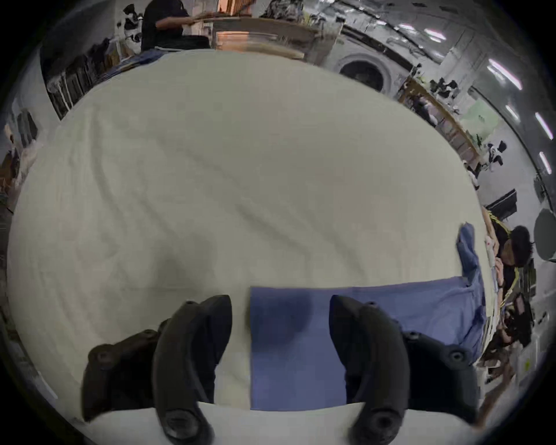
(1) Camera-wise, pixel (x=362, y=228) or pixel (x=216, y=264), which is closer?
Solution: pixel (x=216, y=264)
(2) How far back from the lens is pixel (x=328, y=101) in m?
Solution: 0.291
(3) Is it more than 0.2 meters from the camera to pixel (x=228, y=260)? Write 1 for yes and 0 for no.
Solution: 0
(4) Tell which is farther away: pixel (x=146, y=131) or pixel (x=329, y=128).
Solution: pixel (x=329, y=128)
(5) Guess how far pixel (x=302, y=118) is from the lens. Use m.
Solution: 0.235
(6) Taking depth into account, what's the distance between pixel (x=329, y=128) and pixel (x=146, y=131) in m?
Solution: 0.286
